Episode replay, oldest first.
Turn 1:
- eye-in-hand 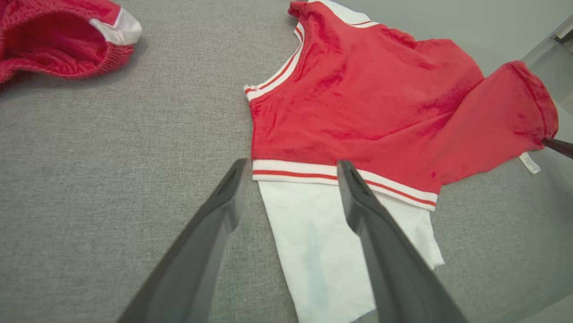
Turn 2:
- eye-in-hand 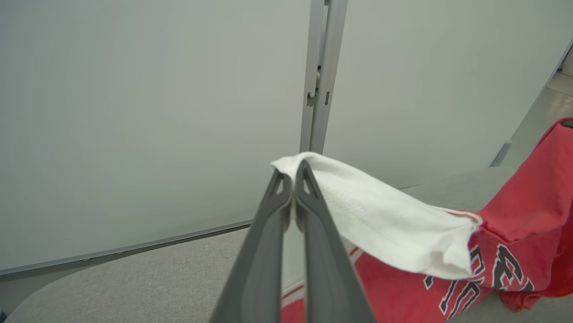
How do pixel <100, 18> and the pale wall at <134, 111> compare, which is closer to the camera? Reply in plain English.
It's pixel <100, 18>.

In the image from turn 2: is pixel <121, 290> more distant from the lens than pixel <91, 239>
no

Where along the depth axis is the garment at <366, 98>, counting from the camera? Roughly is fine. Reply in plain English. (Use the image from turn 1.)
The camera is 10 inches from the garment at <366, 98>.

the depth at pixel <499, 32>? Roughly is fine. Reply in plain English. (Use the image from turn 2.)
Roughly 24 inches.

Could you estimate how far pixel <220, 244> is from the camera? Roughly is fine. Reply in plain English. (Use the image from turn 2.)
Depth: 14 inches.

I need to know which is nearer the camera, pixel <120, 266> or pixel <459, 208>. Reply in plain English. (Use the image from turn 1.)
Pixel <120, 266> is closest.

